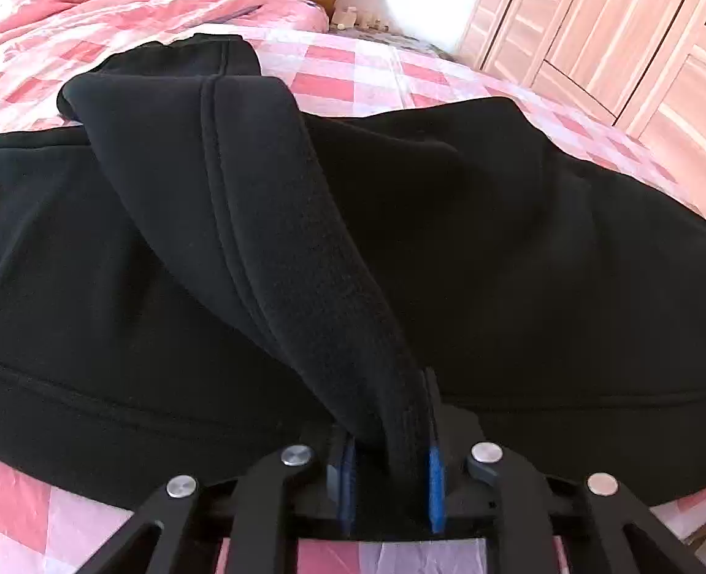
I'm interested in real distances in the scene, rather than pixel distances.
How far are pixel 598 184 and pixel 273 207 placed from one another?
0.907ft

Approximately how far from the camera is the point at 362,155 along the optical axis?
0.605 feet

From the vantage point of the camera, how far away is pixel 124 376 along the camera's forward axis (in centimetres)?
11.5

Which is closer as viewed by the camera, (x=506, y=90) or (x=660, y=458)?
(x=660, y=458)

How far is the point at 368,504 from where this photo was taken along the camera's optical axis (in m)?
0.106

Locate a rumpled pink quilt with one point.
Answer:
[107,3]

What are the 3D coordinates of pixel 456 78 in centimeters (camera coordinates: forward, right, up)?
(41.6, 12.4, 26.5)

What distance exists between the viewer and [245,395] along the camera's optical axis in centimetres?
12.1

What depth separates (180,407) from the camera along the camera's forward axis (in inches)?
4.48

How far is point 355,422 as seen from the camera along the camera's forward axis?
0.093 meters

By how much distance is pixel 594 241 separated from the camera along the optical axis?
20.6 cm

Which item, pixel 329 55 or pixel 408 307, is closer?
pixel 408 307

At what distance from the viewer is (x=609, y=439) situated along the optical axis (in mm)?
127

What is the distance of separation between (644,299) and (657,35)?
0.755m

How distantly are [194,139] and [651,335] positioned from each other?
0.803 feet

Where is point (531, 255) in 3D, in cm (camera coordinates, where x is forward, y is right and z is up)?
(18.4, 9.4, 1.7)

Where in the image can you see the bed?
(371, 71)

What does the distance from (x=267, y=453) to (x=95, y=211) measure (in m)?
0.144

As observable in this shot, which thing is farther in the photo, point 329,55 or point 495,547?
point 329,55
